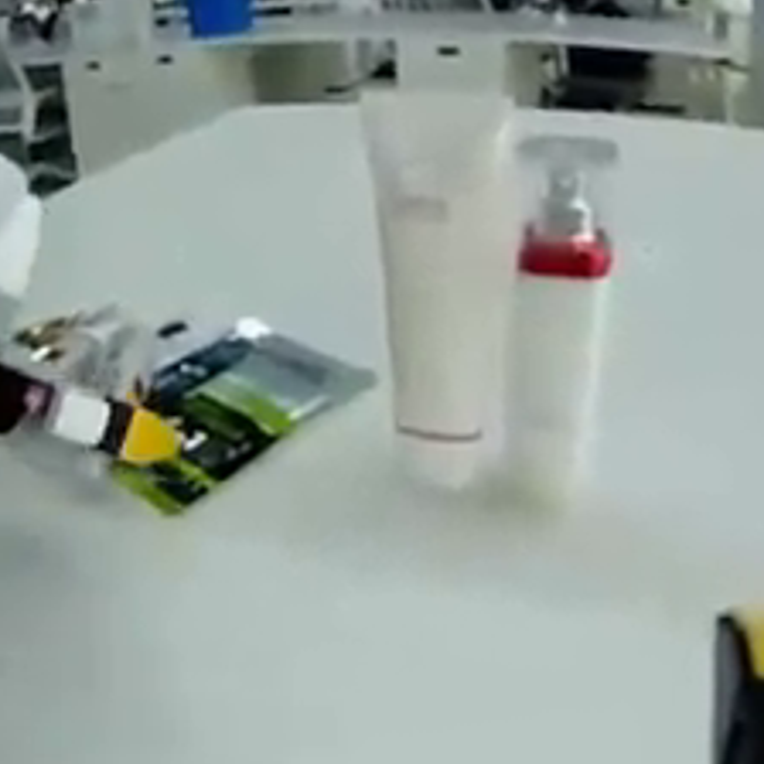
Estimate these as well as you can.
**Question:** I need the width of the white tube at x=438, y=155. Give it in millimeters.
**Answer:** 50

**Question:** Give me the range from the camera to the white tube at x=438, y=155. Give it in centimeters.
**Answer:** 27.0

